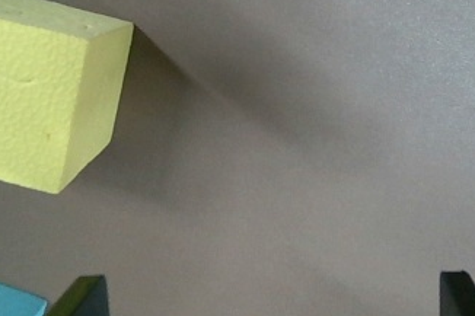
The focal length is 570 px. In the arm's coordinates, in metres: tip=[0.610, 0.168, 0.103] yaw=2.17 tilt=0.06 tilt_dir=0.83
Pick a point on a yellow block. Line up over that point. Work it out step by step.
Yellow block: at (15, 73)
Going straight down, the gripper lands at: (284, 160)
Offset right in the image: about -0.094 m
Offset up in the image: about 0.054 m
Image right, in the arm's axes = (cos(yaw), sin(yaw)) = (cos(2.17), sin(2.17)) = (-0.564, 0.826)
Image up, in the arm's axes = (-sin(yaw), cos(yaw)) = (-0.826, -0.564)
Move = offset right * image right + offset up * image up = -0.094 * (-0.564, 0.826) + 0.054 * (-0.826, -0.564) = (0.008, -0.108) m
Goal = tip + move = (0.610, 0.168) + (0.008, -0.108) = (0.618, 0.060) m
Distance to move = sqrt(0.008^2 + (-0.108)^2) = 0.108 m
Already lined up (within 0.02 m)? 0.108 >= 0.02, so no
